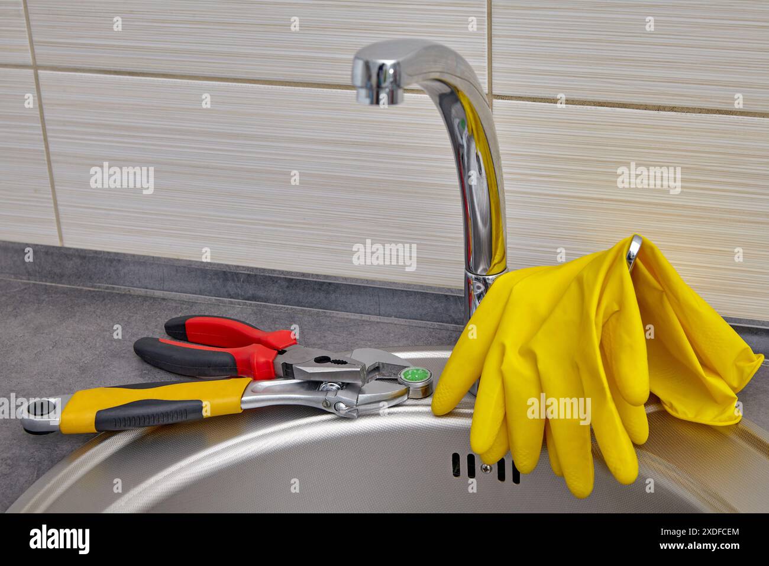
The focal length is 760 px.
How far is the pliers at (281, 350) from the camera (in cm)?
68.4
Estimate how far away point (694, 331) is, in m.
0.59
